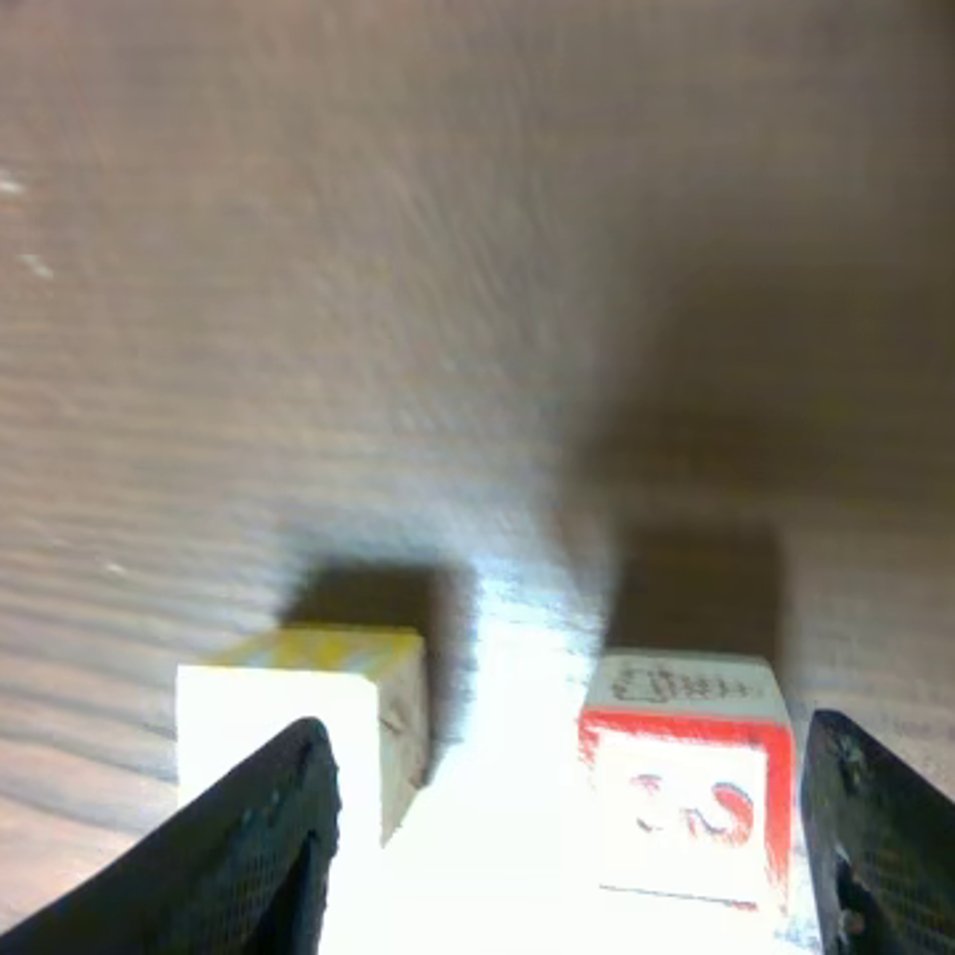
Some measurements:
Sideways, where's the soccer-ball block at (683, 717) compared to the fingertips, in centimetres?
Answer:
1.8 centimetres to the right to line up with the soccer-ball block at (683, 717).
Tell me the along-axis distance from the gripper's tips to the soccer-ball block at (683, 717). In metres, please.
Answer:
0.022 metres or so.
